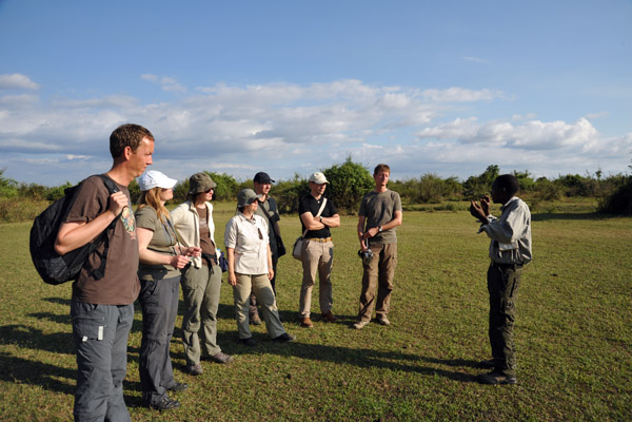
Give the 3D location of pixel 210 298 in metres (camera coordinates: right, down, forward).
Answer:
(-1.21, 0.99, 4.54)

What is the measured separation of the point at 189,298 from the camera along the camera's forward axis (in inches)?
171

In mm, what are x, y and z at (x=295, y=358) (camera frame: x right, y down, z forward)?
(-253, 1808, 4879)

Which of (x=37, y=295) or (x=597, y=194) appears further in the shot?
(x=597, y=194)

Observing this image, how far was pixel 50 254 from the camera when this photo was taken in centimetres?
225

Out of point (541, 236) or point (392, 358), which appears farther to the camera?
point (541, 236)

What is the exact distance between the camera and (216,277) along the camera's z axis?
458 centimetres

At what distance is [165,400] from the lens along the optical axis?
371cm

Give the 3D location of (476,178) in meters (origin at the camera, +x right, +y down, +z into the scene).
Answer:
(17.31, -3.46, 42.75)

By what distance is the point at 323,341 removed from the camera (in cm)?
541

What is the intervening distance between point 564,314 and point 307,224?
442 cm

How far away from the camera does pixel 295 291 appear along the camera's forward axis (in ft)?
26.3

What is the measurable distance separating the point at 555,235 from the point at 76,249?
17.3 m

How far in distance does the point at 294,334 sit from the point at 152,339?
7.82ft

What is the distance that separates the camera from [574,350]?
5.04 m

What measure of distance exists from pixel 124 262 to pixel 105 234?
0.73 ft

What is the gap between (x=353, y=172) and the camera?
95.5ft

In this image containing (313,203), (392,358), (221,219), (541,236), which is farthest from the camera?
(221,219)

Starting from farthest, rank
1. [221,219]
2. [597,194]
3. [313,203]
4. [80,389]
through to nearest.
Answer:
[597,194] → [221,219] → [313,203] → [80,389]

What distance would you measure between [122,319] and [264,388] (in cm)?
200

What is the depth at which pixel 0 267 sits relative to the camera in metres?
10.6

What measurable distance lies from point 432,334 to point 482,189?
1340 inches

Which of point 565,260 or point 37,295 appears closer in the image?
point 37,295
